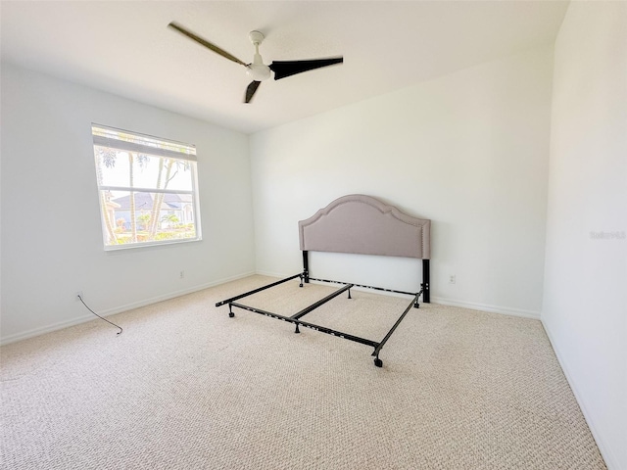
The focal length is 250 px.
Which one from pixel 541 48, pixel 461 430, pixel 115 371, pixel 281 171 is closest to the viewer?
pixel 461 430

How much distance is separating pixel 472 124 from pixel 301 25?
2.03m

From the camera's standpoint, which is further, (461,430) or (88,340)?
(88,340)

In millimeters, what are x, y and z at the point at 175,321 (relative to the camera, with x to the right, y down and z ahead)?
(-1552, 978, 2824)

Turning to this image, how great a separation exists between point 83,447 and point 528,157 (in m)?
4.01

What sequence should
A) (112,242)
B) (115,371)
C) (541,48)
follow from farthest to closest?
(112,242) > (541,48) > (115,371)

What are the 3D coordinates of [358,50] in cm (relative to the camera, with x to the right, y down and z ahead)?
(41, -171, 232)

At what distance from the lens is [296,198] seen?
4.19 meters

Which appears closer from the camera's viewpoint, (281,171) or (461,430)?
(461,430)

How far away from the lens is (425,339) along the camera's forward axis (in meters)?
2.26

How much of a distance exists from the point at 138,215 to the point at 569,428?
4.43 m

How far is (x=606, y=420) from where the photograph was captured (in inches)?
45.6

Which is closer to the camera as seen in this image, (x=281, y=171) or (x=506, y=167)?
(x=506, y=167)

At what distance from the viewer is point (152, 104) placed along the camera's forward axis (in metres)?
3.35

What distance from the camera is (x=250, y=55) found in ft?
7.71

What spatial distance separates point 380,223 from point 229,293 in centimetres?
242

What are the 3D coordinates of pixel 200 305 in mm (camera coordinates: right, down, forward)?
(-1482, 930, 3279)

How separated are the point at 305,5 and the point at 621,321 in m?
2.57

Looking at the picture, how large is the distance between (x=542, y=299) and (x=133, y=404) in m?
3.60

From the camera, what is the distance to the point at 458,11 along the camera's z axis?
1.89 m

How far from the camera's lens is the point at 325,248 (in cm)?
377

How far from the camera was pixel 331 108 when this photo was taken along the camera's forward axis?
11.9 feet

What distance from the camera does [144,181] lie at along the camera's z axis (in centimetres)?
342
